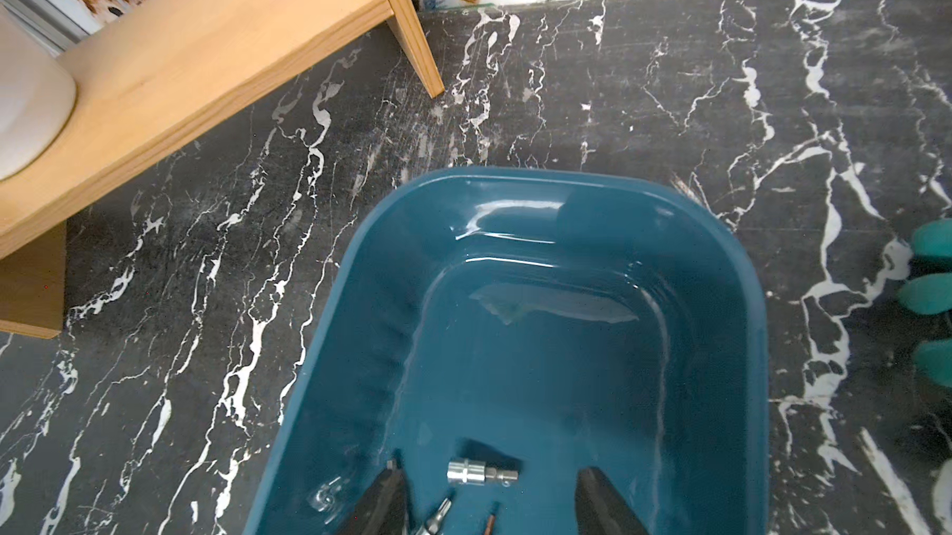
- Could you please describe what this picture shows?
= A teal plastic bin with a few small metal and clear items in it sits on a black marble-patterned surface, beside a raised wooden shelf, with dark gripper fingers at the bottom edge.
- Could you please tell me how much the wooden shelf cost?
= I can't tell from the photo.
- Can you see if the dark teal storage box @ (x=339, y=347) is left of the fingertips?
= yes
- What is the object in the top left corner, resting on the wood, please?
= It is a white, rounded container-like object, only partly in view.
